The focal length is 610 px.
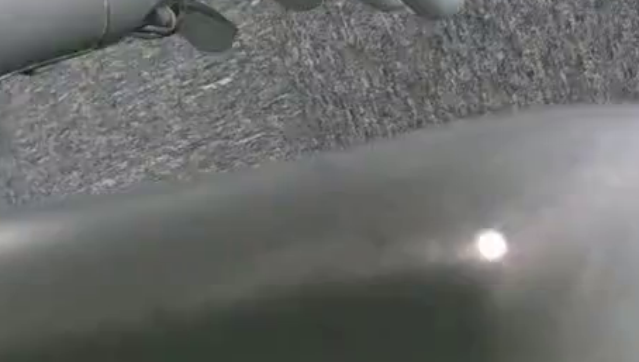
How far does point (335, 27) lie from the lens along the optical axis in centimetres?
59.8

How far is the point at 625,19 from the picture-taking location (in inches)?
19.46

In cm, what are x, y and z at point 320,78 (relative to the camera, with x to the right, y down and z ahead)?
(0.1, -10.5, 61.1)

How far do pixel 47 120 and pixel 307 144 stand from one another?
370 millimetres

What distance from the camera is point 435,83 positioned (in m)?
0.56

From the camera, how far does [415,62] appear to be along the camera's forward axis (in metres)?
0.57

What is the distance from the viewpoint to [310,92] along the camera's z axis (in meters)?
0.62

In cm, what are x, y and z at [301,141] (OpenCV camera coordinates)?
(-1.8, -4.2, 62.8)

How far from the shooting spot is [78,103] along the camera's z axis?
747 mm

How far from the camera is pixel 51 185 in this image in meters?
0.78

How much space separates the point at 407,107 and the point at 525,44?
0.12 m

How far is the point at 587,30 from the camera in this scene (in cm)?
50.6

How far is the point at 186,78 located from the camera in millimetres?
677

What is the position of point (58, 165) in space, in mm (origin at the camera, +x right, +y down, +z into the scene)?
(-335, -21, 772)

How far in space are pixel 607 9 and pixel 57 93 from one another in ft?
2.08
